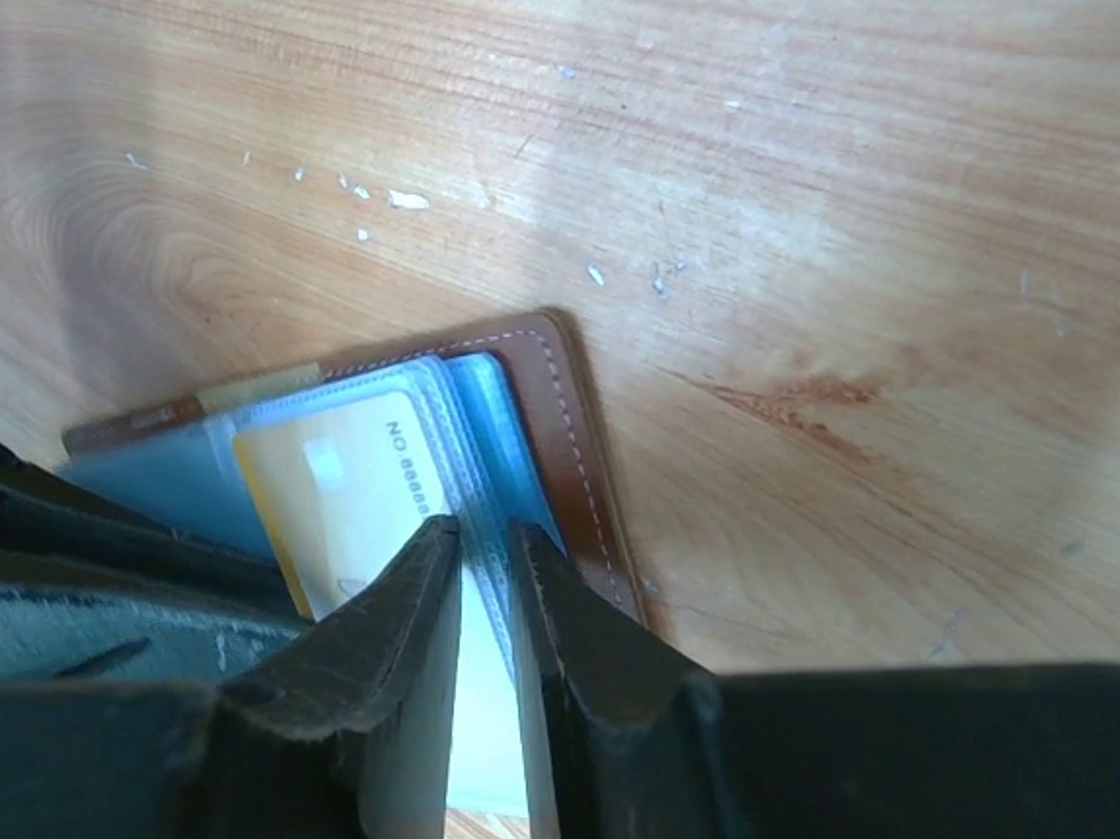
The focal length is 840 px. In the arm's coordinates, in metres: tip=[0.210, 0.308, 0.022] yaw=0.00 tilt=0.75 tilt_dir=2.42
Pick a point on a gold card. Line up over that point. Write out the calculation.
Gold card: at (341, 474)
Where the gripper would land: (473, 533)
Offset right in the picture: about -0.029 m
Offset up in the picture: about 0.006 m
Picture right, in the arm's axes = (cos(yaw), sin(yaw)) = (cos(0.00), sin(0.00)) = (1.000, 0.000)
Picture up, in the arm's axes = (-sin(yaw), cos(yaw)) = (0.000, 1.000)
Move = offset right * picture right + offset up * picture up = -0.029 * (1.000, 0.000) + 0.006 * (0.000, 1.000) = (-0.029, 0.006) m
Goal = tip + move = (0.210, 0.308) + (-0.029, 0.006) = (0.181, 0.314) m
Length of the move = sqrt((-0.029)^2 + 0.006^2) = 0.030 m
Already lined up (within 0.02 m)? 0.030 >= 0.02, so no
